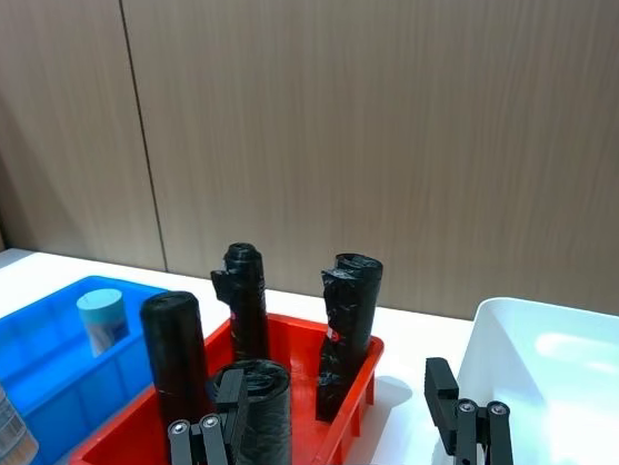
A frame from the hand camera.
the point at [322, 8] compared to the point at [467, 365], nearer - the point at [467, 365]
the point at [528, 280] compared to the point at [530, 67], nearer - the point at [530, 67]
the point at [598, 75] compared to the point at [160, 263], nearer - the point at [598, 75]
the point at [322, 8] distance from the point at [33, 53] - 19.0 inches
